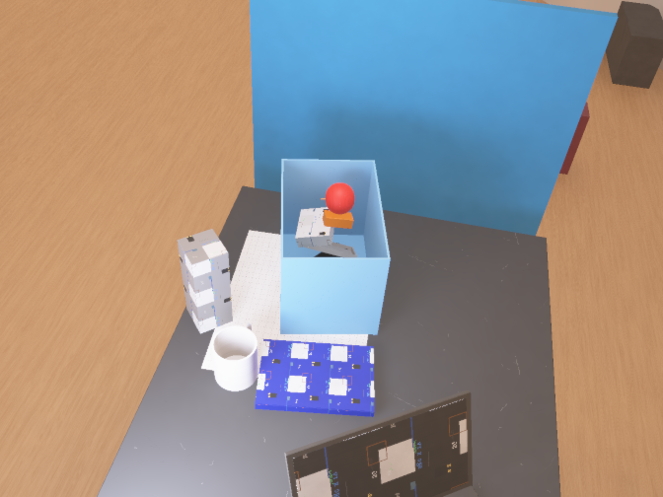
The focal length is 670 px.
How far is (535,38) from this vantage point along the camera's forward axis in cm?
143.8

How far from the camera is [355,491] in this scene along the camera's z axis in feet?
3.41

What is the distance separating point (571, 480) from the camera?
2.08m

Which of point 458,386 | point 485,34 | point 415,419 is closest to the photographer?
point 415,419

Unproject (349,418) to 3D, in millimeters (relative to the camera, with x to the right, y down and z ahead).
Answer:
(33, 314, 1229)

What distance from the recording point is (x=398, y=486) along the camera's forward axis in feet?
3.51

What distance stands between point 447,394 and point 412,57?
75.6 cm

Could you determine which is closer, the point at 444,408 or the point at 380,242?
the point at 444,408

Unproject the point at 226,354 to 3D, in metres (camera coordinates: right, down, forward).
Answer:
(-0.206, 0.207, 1.296)

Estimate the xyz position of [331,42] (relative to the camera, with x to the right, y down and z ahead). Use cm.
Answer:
(-0.2, -47.4, 153.4)

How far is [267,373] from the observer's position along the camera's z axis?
126.8 cm

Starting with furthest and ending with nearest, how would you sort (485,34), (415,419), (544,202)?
(544,202) > (485,34) > (415,419)

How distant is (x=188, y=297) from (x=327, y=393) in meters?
0.34

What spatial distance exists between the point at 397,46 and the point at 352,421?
2.733ft

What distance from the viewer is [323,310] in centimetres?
131.1

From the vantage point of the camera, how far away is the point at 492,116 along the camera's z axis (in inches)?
62.40

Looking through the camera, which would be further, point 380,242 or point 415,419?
point 380,242

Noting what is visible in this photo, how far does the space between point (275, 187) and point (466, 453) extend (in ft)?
3.25

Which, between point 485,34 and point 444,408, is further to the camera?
point 485,34

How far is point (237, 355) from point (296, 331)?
0.13m

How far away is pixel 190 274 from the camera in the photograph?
1.24 metres

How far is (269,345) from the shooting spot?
4.316ft

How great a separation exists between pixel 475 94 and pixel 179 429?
38.75 inches
